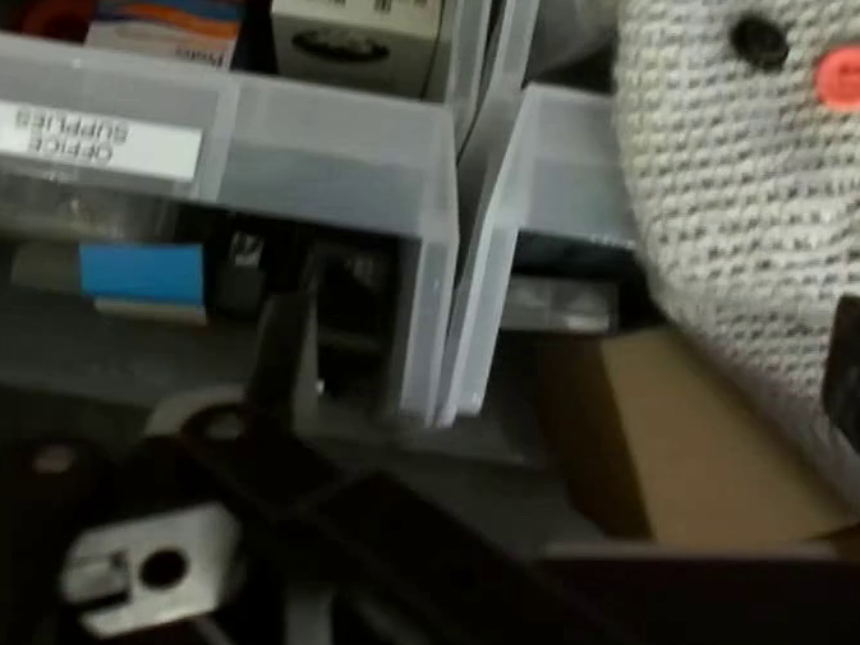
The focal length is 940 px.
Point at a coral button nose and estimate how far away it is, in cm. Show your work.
Pixel: (852, 79)
Endpoints: (845, 45), (856, 111)
Size in pixels = sqrt((856 - 845)**2 + (111 - 45)**2) = 67 px
Physical size ~ 2.0 cm
Distance = focal length * physical size / size in pixels = 940 * 2.0 / 67 = 28.1 cm
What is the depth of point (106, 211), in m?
0.384
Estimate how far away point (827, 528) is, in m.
0.379
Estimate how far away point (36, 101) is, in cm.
33.1
